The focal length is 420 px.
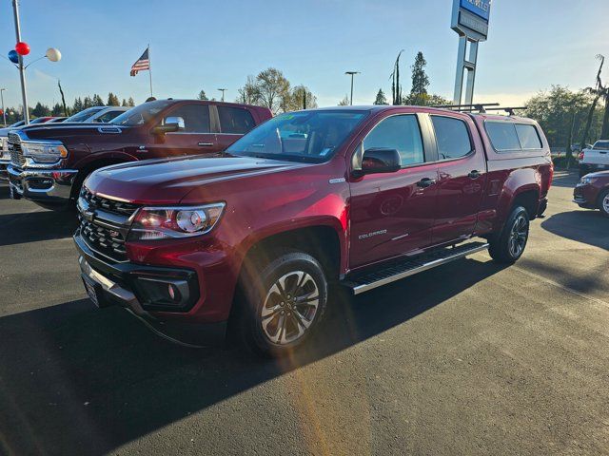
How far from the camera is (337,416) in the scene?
250cm

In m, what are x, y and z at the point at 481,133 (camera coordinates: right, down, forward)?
(2.10, -1.12, 4.98)

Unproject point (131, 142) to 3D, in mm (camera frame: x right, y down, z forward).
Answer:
(-2672, -1332, 6504)

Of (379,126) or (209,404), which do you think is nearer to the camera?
(209,404)

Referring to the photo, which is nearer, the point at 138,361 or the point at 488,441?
the point at 488,441

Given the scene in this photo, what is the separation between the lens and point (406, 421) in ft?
8.11

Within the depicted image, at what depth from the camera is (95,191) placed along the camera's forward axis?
9.72ft

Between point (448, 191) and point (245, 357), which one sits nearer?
point (245, 357)

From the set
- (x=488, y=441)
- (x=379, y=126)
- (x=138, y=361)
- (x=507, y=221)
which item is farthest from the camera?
(x=507, y=221)

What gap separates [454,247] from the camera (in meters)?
5.02

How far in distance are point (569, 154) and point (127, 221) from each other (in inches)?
1378

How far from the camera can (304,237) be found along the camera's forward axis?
3.18m

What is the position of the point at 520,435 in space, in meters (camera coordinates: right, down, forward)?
(1.22, 1.18, 2.38)

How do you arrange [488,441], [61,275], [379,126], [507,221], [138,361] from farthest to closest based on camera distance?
1. [507,221]
2. [61,275]
3. [379,126]
4. [138,361]
5. [488,441]

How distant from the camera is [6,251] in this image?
5.39 metres

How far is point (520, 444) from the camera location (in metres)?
2.31

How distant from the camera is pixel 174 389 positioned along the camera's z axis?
2.69 m

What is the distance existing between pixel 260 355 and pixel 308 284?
0.62m

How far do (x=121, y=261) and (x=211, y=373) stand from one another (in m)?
0.97

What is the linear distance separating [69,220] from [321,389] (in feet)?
20.6

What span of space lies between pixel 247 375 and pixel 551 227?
779 cm

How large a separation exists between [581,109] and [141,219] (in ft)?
188

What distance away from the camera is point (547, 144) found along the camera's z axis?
6.05m
